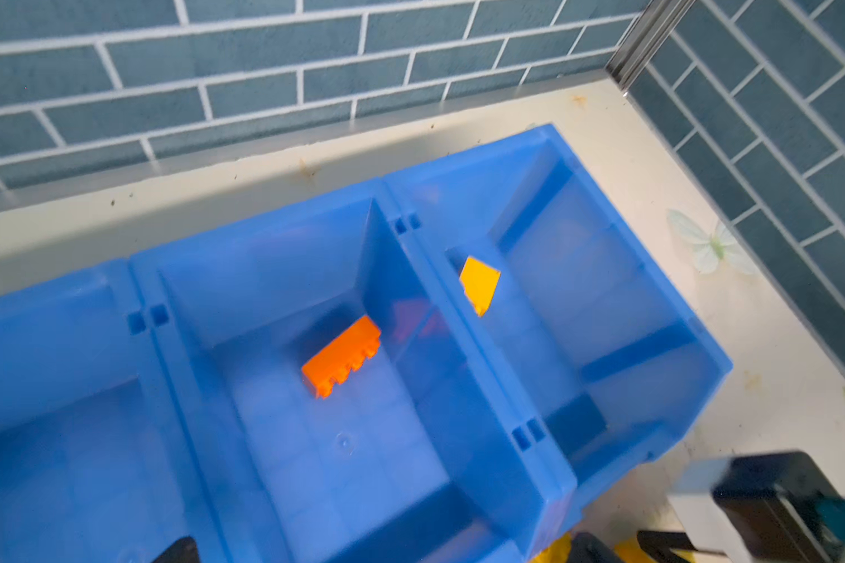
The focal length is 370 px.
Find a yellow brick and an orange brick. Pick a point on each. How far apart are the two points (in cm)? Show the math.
Yellow brick: pixel (479, 285), depth ≈ 32.9 cm
Orange brick: pixel (340, 354), depth ≈ 27.7 cm
Gap across the image ≈ 12.7 cm
Depth gap = 32.9 − 27.7 = 5.2 cm
Total distance = √(gap across the image² + depth gap²) = √(12.7² + 5.2²) = 13.7 cm
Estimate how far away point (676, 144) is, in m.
0.531
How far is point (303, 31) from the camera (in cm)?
32.3
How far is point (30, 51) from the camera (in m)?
0.255
